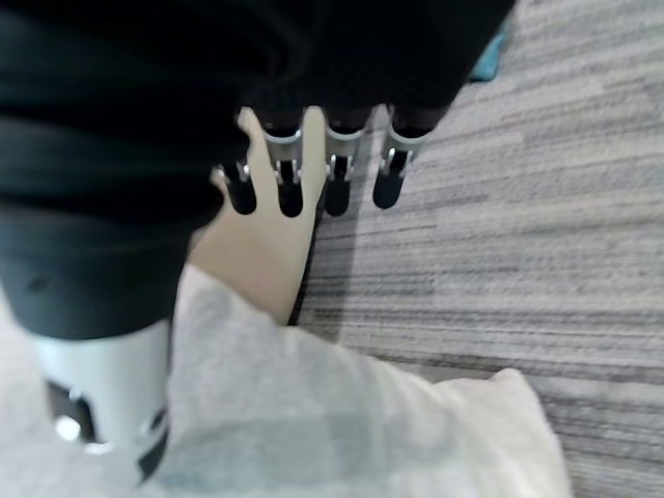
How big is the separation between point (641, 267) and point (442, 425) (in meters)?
0.390

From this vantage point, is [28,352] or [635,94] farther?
[635,94]

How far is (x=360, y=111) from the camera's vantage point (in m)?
0.108

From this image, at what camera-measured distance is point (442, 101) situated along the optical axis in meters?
0.074

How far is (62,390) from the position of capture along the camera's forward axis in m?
0.072

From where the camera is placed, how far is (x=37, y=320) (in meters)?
0.064

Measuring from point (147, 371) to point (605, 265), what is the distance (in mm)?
534

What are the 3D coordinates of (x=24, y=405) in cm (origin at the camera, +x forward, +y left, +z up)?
(11.4, 10.2, -4.9)

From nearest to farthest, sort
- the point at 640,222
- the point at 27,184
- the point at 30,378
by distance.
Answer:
the point at 27,184, the point at 30,378, the point at 640,222

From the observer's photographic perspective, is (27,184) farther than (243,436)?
No

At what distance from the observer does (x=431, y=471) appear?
174 millimetres

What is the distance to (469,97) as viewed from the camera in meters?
0.626

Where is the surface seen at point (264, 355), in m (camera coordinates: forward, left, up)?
(0.175, 0.028, -0.048)

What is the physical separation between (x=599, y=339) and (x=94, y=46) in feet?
1.718

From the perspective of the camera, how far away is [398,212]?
1.986 feet

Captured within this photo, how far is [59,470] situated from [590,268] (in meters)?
0.548

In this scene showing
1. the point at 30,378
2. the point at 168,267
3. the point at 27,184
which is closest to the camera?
the point at 27,184

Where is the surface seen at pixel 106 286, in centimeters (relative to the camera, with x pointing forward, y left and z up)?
(6.3, 4.0, -0.4)

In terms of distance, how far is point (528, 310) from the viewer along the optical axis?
44.1 centimetres

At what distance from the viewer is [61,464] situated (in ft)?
0.353

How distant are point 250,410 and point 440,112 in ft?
0.456

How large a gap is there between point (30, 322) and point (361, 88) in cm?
8.1

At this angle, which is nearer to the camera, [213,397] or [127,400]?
[127,400]
